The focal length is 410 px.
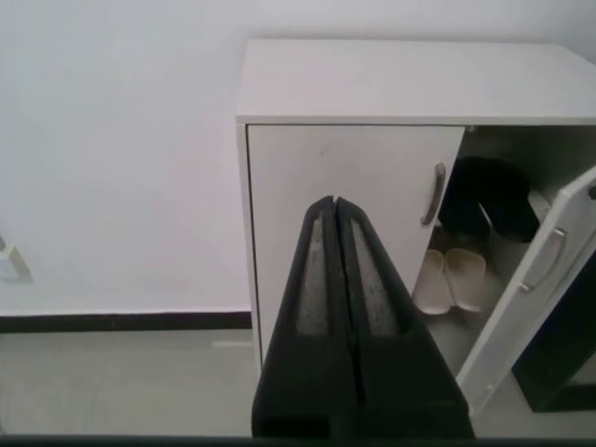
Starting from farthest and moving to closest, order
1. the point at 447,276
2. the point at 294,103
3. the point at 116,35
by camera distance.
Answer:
the point at 447,276, the point at 116,35, the point at 294,103

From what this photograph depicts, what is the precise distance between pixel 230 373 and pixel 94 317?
0.41 m

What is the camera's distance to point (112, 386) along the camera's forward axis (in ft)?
3.52

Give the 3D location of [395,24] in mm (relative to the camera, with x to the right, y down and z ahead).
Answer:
(165, -338, 695)

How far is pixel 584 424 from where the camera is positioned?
1086 millimetres

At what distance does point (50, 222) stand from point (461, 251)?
924mm

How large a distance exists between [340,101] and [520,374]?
0.95 meters

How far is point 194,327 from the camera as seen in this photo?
1.18 metres

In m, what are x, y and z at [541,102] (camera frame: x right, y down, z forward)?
(0.312, -0.155, 0.520)

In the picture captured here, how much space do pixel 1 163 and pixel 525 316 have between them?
1.04 metres

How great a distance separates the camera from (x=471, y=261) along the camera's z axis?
902mm

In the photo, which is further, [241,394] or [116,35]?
[241,394]

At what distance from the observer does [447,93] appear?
1.726 ft

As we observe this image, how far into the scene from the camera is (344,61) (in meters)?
0.61

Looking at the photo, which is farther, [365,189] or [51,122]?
[51,122]

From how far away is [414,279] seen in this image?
26.40 inches

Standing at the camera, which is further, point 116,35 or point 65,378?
point 65,378

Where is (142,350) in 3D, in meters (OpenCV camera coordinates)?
(-0.436, 0.356, 1.142)

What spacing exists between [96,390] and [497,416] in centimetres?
106.0

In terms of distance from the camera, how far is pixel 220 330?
46.96 inches

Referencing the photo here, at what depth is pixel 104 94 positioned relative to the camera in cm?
74.7

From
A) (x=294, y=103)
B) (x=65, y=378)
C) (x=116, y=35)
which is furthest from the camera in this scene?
(x=65, y=378)

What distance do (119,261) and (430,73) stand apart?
2.701ft
